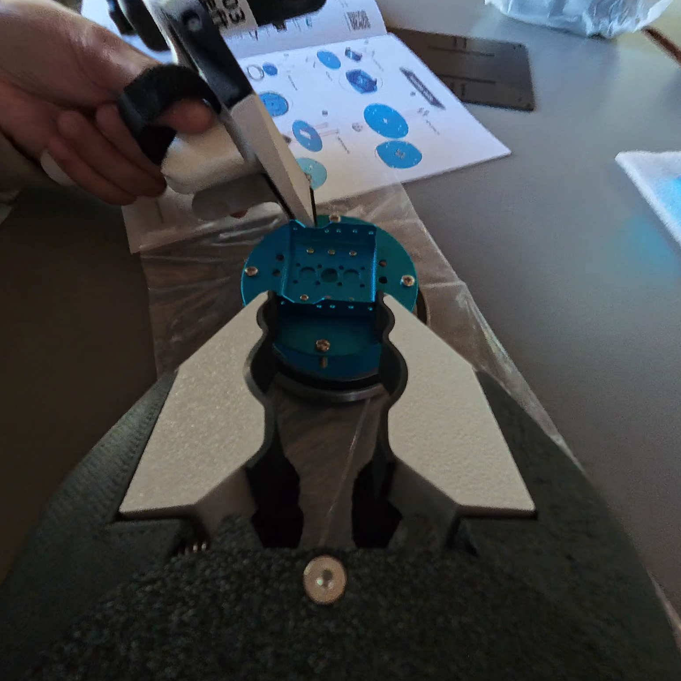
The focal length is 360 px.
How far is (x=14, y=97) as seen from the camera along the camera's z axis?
0.580 feet

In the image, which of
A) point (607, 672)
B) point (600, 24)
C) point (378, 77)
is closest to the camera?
point (607, 672)

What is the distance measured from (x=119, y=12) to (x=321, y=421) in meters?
0.266

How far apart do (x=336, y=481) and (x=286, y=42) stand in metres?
0.401

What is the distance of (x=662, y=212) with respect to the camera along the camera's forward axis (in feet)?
0.817

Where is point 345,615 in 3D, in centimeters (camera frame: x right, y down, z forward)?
(0.1, 3.6, 4.7)

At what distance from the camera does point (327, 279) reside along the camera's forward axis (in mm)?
161

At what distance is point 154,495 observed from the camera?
6.4 centimetres

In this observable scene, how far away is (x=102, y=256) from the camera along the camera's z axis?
0.211 meters

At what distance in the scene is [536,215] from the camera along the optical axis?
247mm

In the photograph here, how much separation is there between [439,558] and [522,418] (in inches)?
1.62

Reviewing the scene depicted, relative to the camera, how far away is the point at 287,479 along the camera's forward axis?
15.6 cm

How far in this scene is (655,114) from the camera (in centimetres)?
31.8

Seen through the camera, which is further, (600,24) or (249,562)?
(600,24)

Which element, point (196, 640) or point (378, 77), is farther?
point (378, 77)

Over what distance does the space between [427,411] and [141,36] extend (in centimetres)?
27.4

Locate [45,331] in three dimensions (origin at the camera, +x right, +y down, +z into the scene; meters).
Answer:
(-0.157, -0.005, 0.184)

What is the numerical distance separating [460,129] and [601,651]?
13.13 inches

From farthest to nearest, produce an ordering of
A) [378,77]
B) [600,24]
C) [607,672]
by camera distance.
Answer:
[600,24]
[378,77]
[607,672]

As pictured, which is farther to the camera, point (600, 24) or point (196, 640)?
point (600, 24)

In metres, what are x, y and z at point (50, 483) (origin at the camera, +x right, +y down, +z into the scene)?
(-0.124, 0.061, 0.149)

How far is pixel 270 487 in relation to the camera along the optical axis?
0.075 metres

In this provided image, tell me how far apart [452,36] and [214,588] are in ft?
1.647
